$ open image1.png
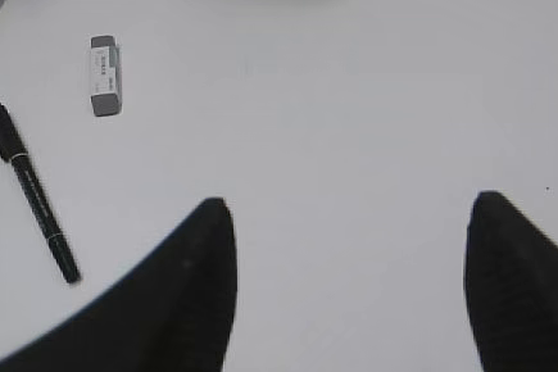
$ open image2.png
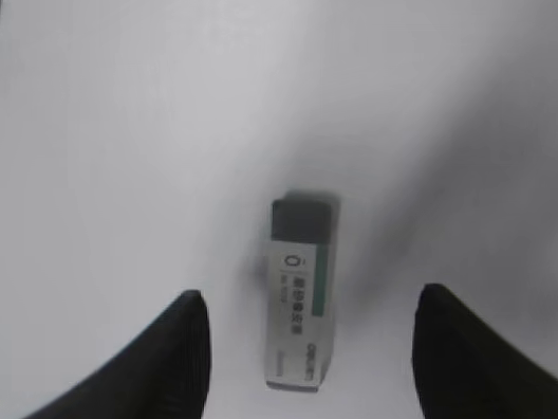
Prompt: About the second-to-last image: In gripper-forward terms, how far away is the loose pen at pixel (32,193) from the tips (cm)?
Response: 21.3 cm.

